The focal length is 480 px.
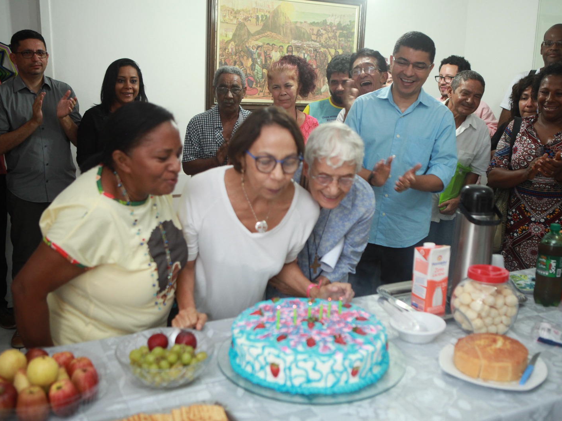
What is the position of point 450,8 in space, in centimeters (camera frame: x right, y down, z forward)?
(181, -216, 514)

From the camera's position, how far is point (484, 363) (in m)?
1.27

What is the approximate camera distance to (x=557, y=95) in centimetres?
275

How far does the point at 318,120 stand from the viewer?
142 inches

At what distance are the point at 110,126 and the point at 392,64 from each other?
1.80 m

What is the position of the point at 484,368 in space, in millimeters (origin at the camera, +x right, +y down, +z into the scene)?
(540, 419, 1271)

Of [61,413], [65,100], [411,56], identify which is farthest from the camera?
[65,100]

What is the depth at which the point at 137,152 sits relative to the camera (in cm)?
150

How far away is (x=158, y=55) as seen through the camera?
4.02 metres

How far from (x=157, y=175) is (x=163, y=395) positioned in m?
0.66

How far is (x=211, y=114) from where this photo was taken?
3242 millimetres

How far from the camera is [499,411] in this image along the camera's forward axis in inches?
46.2

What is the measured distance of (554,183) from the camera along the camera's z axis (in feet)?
9.23

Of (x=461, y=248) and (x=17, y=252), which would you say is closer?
(x=461, y=248)

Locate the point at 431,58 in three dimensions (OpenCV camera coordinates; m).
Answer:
(0.83, -0.84, 2.65)

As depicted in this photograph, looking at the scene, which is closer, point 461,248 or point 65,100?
point 461,248

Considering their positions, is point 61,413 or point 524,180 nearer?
point 61,413

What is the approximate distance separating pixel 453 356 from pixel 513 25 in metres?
4.44

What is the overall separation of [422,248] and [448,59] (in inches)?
128

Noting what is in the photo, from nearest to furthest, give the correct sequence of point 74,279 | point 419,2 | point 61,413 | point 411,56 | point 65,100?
point 61,413 < point 74,279 < point 411,56 < point 65,100 < point 419,2

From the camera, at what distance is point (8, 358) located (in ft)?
3.82

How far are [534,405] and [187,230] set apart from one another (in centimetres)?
123

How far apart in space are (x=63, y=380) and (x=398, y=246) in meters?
1.97
